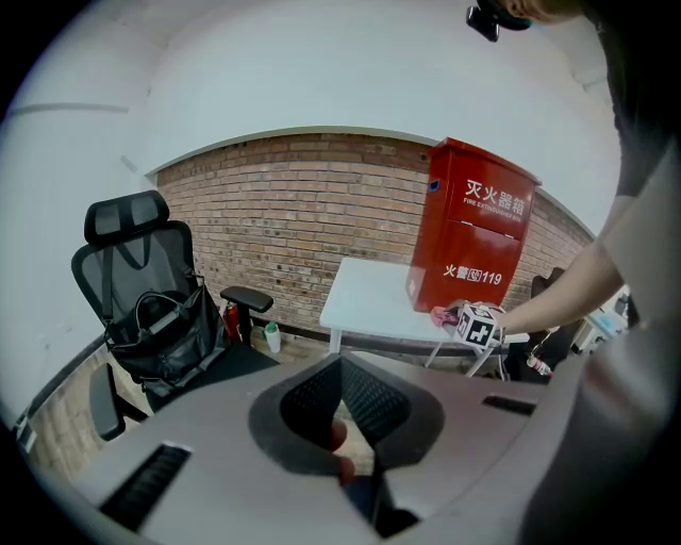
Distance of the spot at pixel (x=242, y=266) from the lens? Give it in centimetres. about 115.2 centimetres
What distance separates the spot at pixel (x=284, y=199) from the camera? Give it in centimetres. about 91.1 centimetres
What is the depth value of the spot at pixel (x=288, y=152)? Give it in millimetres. about 795 millimetres
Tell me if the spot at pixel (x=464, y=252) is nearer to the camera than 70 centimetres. yes
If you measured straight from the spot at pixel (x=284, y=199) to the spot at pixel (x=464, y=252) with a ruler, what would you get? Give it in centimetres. about 95.5 centimetres
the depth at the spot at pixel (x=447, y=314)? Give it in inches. about 16.6 inches
